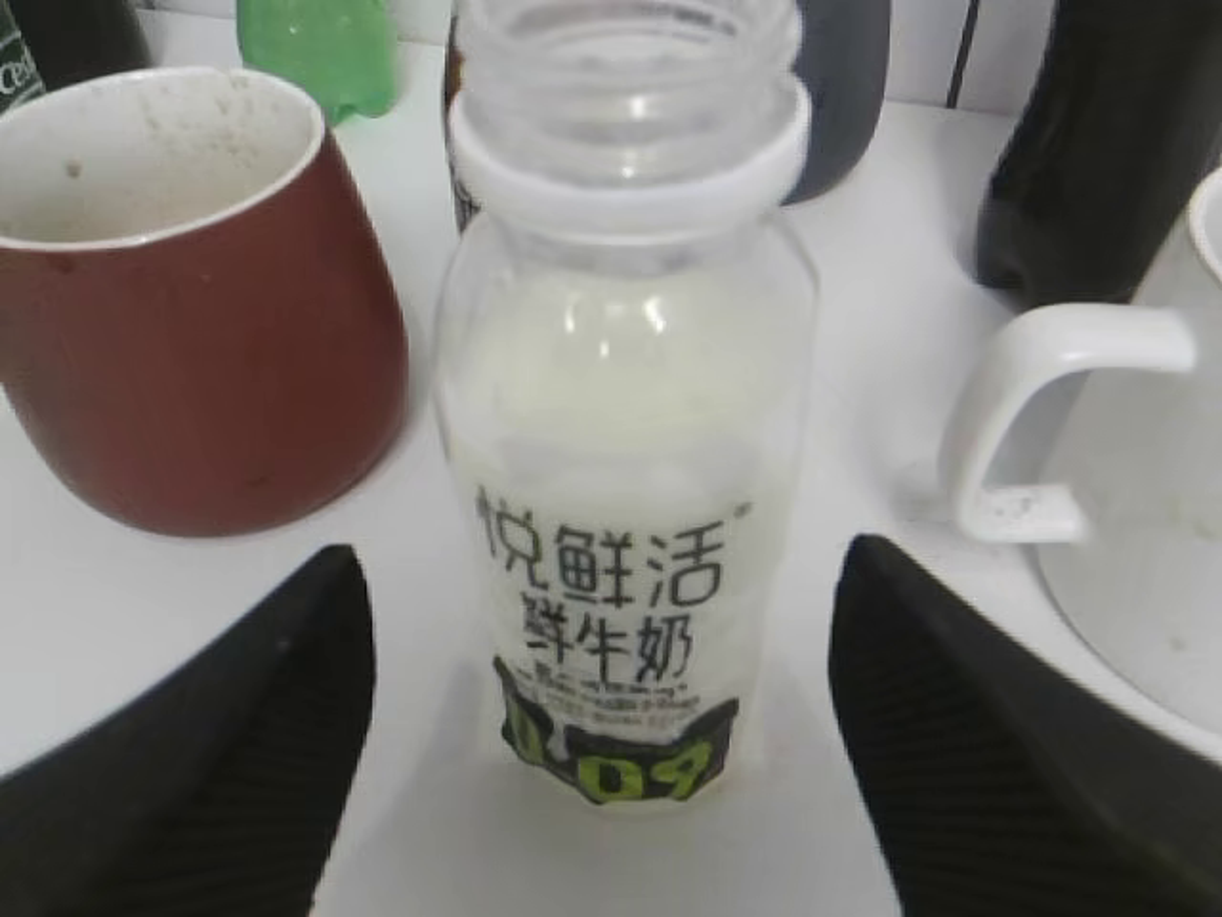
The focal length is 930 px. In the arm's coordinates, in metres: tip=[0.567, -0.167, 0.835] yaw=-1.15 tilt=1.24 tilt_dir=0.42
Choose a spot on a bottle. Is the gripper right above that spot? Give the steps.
Bottle: pixel (625, 319)
Going straight down, the gripper lands at: (606, 620)
Error right in the image: about 0.003 m
Error up in the image: about 0.014 m
Image right, in the arm's axes = (cos(yaw), sin(yaw)) = (cos(-1.15), sin(-1.15)) = (0.408, -0.913)
Image up, in the arm's axes = (-sin(yaw), cos(yaw)) = (0.913, 0.408)
Move = error right * image right + error up * image up = 0.003 * (0.408, -0.913) + 0.014 * (0.913, 0.408) = (0.014, 0.003) m
Target = tip + move = (0.567, -0.167) + (0.014, 0.003) = (0.581, -0.164) m
Distance to move = sqrt(0.014^2 + 0.003^2) = 0.014 m
Lined up (within 0.02 m)? 0.014 < 0.02, so yes
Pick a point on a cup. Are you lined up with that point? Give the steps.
Cup: pixel (205, 342)
Going straight down, the gripper lands at: (606, 620)
Error right in the image: about -0.077 m
Error up in the image: about 0.076 m
Image right, in the arm's axes = (cos(yaw), sin(yaw)) = (cos(-1.15), sin(-1.15)) = (0.408, -0.913)
Image up, in the arm's axes = (-sin(yaw), cos(yaw)) = (0.913, 0.408)
Move = error right * image right + error up * image up = -0.077 * (0.408, -0.913) + 0.076 * (0.913, 0.408) = (0.038, 0.101) m
Target = tip + move = (0.567, -0.167) + (0.038, 0.101) = (0.605, -0.066) m
Distance to move = sqrt(0.038^2 + 0.101^2) = 0.108 m
Lined up (within 0.02 m)? 0.108 >= 0.02, so no
